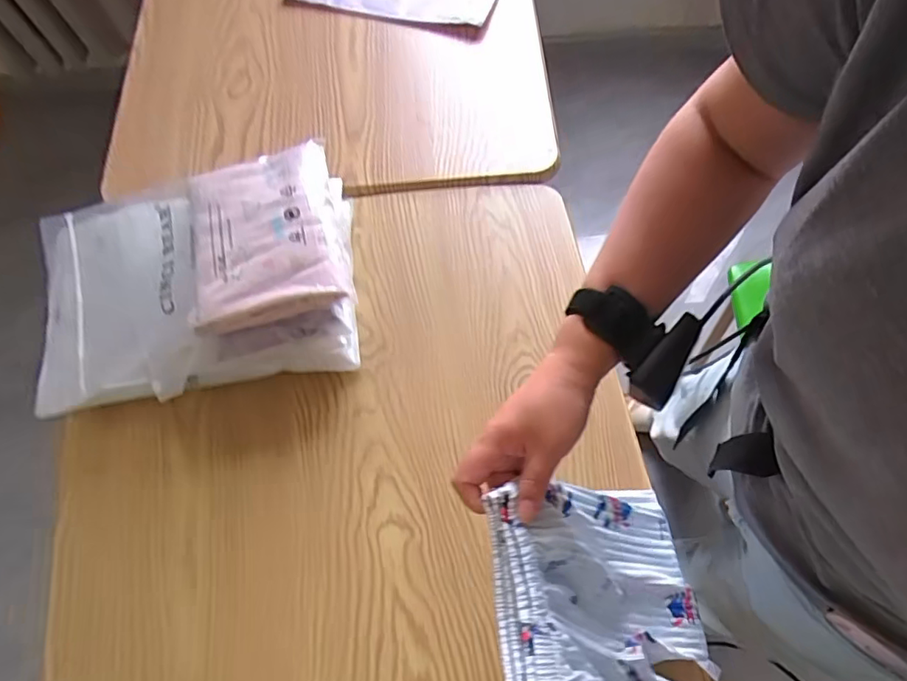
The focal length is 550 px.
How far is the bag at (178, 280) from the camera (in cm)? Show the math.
Endpoints: (47, 302), (351, 254)
Actual span ≈ 33.0 cm
Apparent span = √((351 − 47)² + (302 − 254)²) = 308 px
Distance from the camera = focal length × actual span ÷ apparent span = 550 × 33.0 ÷ 308 = 58.9 cm
